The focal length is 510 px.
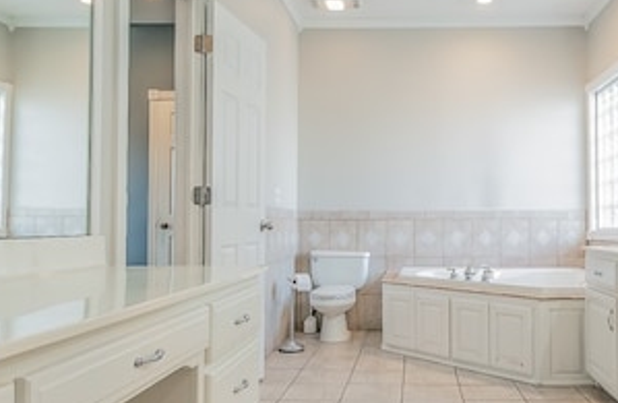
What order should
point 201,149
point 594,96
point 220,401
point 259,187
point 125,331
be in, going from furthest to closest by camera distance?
1. point 594,96
2. point 259,187
3. point 201,149
4. point 220,401
5. point 125,331

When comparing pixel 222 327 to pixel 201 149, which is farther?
pixel 201 149

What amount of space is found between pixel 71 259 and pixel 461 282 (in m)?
2.43

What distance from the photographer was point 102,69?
1.83m

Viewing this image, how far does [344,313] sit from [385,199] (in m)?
1.04

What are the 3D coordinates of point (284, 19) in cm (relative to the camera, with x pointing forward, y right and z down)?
(417, -13, -140)

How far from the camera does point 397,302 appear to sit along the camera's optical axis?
3.64 metres

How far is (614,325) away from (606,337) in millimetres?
136

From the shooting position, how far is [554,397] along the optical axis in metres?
2.53

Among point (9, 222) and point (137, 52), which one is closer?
point (9, 222)

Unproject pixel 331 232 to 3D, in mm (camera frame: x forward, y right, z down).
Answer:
(4441, 247, 283)

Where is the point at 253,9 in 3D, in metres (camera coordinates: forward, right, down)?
(3.43, -0.30, -1.20)

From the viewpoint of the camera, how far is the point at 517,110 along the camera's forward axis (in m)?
4.18

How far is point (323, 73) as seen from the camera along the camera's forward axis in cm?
458

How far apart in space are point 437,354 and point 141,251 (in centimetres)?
240

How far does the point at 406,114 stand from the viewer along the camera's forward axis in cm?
440

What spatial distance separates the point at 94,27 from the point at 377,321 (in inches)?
127

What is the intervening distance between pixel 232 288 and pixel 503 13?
3709 millimetres

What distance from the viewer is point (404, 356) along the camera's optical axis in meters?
3.52

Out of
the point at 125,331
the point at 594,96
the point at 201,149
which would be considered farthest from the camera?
the point at 594,96

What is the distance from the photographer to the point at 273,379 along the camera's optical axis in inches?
122

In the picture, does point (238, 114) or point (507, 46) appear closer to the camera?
point (238, 114)

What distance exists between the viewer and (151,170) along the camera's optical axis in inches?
168
